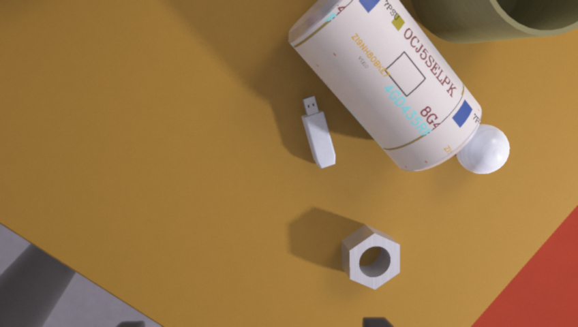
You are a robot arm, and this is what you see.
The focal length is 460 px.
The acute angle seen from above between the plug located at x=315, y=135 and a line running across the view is 73 deg.
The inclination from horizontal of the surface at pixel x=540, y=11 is 90 deg.
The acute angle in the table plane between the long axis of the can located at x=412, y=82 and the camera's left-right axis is 47 deg.
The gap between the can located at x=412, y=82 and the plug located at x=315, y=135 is 1.4 cm.
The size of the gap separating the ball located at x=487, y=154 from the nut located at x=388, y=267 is 7.4 cm.
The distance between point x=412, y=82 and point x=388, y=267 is 14.5 cm.
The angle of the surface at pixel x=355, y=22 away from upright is 82 deg.
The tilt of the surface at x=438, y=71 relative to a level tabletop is 32 deg.
